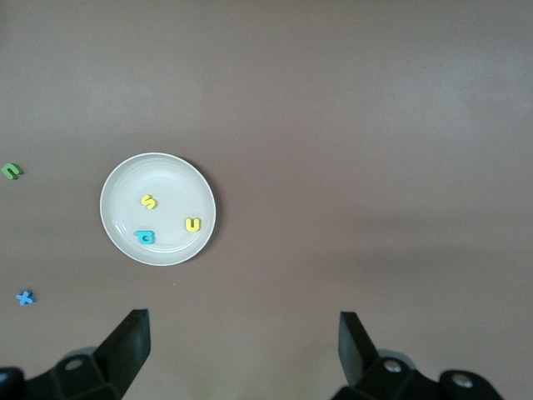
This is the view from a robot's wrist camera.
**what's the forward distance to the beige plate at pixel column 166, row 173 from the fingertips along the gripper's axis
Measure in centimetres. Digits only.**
40.4

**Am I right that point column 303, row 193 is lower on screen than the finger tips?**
no

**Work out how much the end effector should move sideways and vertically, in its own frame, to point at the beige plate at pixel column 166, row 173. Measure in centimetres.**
16.1 left / 6.1 up

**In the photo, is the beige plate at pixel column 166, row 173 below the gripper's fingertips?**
no

